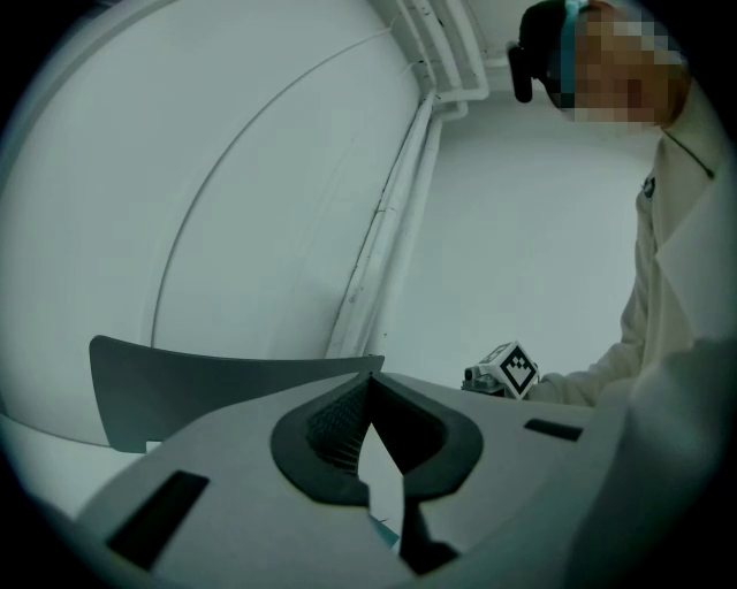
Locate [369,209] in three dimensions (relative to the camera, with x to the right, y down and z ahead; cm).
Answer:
(-0.1, -32.7, 65.8)

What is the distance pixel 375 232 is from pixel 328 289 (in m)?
0.273

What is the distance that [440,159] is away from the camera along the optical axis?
1.138 metres

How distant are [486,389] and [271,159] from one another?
615 millimetres

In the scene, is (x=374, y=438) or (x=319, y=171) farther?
(x=374, y=438)

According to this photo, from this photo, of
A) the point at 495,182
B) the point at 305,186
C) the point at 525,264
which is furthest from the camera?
the point at 495,182

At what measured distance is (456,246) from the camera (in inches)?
35.70

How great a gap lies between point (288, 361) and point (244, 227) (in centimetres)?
31.4

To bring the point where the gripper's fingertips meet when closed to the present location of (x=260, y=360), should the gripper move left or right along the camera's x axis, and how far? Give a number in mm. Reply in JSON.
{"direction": "left", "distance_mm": 218}

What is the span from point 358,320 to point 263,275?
32.1 cm

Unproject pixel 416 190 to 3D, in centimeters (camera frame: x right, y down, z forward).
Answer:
(26.0, -55.9, 86.4)

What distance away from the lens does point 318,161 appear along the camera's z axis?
42.9 cm

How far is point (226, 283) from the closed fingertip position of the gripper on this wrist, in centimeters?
39.0

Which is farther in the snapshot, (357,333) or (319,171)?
(357,333)

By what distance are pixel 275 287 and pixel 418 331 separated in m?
0.697

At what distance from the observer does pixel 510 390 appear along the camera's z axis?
167 millimetres

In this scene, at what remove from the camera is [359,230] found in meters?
0.640

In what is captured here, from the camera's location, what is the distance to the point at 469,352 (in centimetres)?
74.0

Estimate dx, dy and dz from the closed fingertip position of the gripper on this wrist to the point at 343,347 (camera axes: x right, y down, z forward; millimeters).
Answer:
(-92, 135, 446)

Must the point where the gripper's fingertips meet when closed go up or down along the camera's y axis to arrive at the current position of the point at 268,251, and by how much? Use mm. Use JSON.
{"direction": "up", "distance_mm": 152}

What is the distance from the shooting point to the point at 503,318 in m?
0.713

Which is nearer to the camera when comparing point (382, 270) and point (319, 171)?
point (319, 171)

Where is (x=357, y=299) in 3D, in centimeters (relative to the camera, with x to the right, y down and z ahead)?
(-3.9, 2.8, 58.0)

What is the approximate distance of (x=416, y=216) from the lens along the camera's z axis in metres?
0.827

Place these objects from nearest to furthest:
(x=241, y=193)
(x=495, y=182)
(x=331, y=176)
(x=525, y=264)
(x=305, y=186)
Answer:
(x=241, y=193) → (x=305, y=186) → (x=331, y=176) → (x=525, y=264) → (x=495, y=182)

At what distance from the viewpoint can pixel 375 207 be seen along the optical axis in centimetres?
69.0

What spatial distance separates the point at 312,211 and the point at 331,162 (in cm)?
17.6
